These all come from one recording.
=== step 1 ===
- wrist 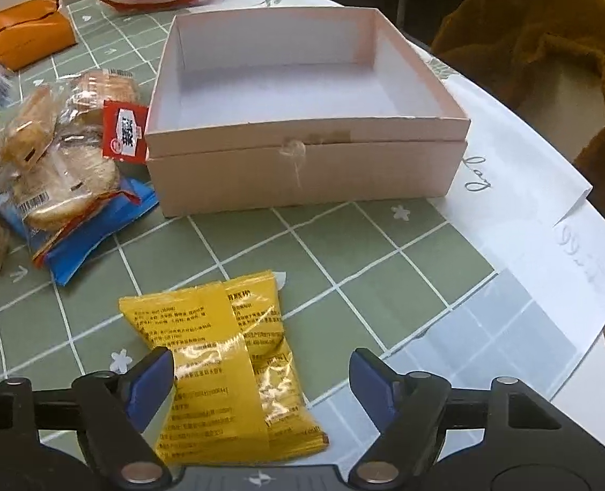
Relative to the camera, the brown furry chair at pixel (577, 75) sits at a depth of 19.0 inches.
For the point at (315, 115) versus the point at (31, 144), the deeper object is the point at (315, 115).
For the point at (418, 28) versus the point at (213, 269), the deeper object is the point at (418, 28).
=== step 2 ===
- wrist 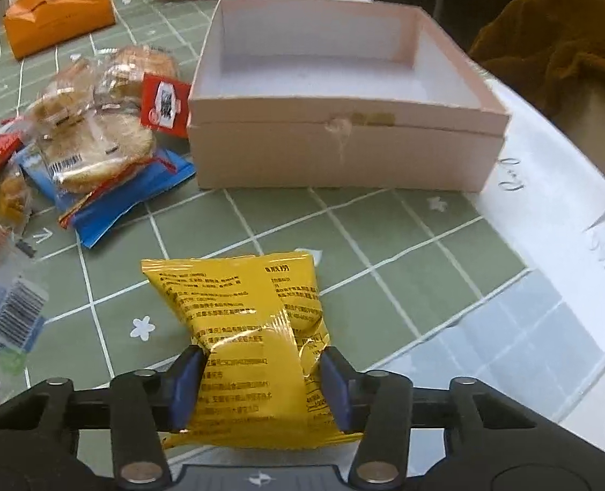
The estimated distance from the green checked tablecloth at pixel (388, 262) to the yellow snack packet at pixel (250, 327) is 4.5 inches.
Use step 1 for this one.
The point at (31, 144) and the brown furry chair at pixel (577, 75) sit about 27.7 inches from each other.
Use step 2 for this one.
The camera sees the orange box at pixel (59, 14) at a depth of 15.8 inches.
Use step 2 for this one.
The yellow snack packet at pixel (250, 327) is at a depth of 5.6 inches.
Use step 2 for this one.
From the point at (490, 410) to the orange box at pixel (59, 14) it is 23.7 inches.
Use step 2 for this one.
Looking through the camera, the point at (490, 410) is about 3.0 inches away.
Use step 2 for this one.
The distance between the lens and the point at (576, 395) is 7.3 inches.
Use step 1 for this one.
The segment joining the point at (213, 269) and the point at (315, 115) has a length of 6.8 inches.
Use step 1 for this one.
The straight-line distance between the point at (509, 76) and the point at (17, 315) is 29.9 inches.
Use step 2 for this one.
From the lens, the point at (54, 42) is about 16.7 inches away.
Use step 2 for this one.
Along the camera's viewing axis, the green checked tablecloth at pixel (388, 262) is 9.1 inches out.
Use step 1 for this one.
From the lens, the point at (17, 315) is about 8.2 inches away.
